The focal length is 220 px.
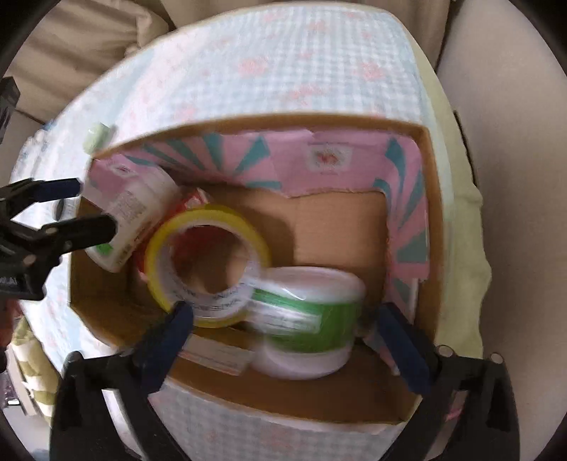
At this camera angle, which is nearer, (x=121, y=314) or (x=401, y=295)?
(x=401, y=295)

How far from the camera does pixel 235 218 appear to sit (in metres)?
0.143

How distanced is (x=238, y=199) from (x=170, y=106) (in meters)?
0.229

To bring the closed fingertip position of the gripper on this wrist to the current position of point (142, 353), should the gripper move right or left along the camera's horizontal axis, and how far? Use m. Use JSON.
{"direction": "left", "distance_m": 0.053}

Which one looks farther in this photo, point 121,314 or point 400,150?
point 121,314

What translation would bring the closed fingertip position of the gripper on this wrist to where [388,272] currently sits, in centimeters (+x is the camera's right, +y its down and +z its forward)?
(8.2, -1.3, 2.6)

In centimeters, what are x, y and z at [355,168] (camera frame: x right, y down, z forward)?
(5.2, -5.3, 14.4)

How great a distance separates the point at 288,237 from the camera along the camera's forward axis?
18.9 cm

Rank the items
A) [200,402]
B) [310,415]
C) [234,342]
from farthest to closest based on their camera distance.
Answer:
1. [200,402]
2. [234,342]
3. [310,415]

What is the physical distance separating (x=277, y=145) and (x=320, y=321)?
0.109m

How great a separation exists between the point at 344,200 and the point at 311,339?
0.392ft

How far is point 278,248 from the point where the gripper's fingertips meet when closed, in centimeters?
6.9

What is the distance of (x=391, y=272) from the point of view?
0.477ft

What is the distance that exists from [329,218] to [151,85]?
43.8cm

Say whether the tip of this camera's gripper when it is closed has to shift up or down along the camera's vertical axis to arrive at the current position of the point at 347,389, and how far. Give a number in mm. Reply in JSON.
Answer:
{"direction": "down", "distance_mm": 53}

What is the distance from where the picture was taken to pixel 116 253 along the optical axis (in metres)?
0.162

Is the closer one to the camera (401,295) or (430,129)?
(401,295)

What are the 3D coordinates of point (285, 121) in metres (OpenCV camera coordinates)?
(0.002, -0.069, 0.111)

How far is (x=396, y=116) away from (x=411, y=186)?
13.3 cm

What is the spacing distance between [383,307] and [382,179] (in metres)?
0.104

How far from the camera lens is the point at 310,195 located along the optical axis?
0.189 metres

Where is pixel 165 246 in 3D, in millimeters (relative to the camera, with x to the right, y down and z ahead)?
(-88, 4, 147)

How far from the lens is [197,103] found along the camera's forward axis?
0.249m

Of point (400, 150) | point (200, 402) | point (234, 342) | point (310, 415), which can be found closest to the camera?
point (310, 415)

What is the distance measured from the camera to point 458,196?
0.180 m

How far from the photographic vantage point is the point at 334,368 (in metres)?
0.117

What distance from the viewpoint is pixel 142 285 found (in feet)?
0.716
